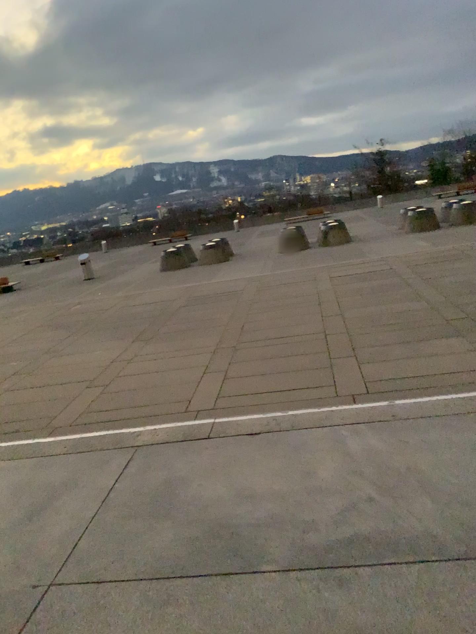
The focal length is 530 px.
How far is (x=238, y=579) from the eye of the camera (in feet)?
7.49

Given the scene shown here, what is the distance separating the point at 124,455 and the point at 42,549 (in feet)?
3.21

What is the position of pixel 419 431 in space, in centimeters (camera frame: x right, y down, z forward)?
(115, 76, 333)

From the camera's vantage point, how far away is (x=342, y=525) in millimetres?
2516

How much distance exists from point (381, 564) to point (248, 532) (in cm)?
67

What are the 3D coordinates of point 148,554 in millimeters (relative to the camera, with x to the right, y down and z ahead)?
(-426, 1184, 2547)

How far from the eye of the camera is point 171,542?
8.57 feet

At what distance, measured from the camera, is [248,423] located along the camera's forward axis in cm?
389

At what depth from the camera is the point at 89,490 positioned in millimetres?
3252

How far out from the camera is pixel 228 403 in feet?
14.8

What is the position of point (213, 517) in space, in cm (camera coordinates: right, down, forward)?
(-12, 109, 276)

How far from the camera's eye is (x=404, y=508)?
2568mm

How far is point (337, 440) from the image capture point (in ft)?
11.1

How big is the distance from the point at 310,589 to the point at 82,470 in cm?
190

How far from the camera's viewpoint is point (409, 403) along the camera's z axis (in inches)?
142

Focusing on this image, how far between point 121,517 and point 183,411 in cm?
166
